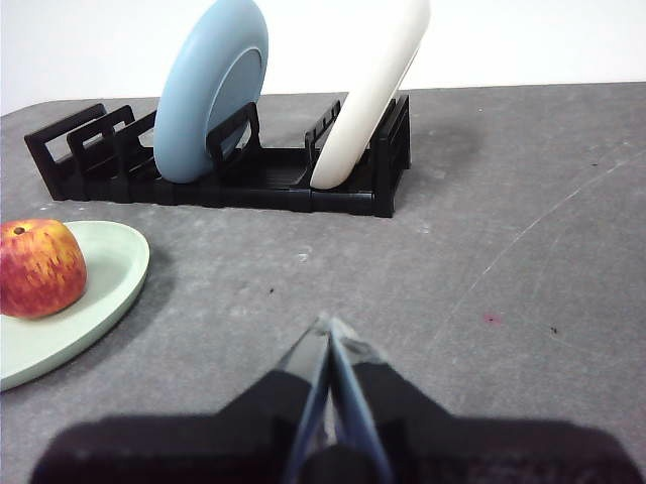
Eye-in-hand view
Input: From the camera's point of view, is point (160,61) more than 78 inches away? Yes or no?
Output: No.
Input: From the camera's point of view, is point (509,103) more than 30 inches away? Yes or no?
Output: No.
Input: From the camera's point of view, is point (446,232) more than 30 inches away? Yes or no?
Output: No.
